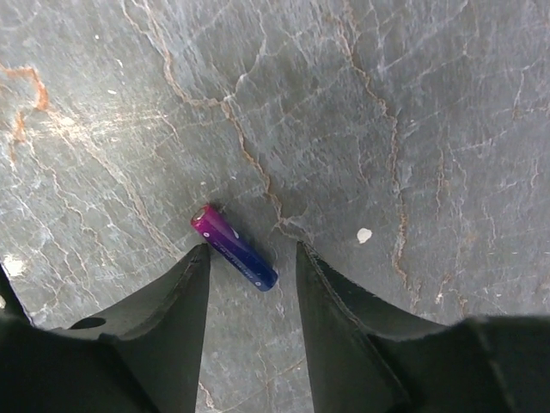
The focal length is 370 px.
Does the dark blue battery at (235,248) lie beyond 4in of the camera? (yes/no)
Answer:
yes
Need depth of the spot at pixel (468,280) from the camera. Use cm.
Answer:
17.6
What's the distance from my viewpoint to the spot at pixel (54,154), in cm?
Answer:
12.7
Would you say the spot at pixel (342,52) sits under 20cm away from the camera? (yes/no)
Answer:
yes
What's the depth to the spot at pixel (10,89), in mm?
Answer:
116
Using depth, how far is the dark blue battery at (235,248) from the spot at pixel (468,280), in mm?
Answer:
111
